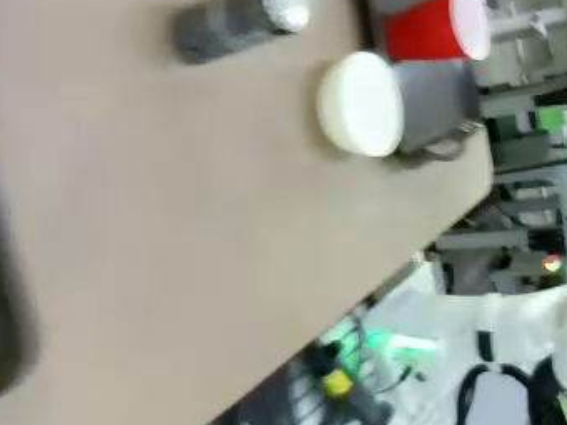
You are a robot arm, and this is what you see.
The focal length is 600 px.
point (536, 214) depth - 92.0 in.
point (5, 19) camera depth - 14.7 in.
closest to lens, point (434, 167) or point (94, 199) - Point (94, 199).
